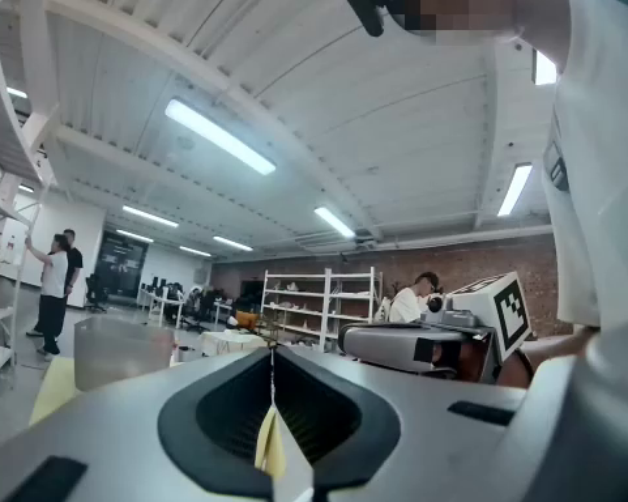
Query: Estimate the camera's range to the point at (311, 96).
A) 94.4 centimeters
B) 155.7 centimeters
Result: B) 155.7 centimeters
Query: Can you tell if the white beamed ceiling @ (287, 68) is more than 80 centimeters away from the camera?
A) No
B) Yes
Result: B) Yes
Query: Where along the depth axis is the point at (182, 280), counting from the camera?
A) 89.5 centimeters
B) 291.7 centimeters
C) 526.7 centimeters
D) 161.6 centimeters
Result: C) 526.7 centimeters
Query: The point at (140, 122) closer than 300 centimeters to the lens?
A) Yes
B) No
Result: A) Yes
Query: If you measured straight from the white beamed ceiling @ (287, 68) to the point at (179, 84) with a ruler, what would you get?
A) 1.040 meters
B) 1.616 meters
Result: A) 1.040 meters
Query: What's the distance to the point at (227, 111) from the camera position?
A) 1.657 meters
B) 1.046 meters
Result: A) 1.657 meters
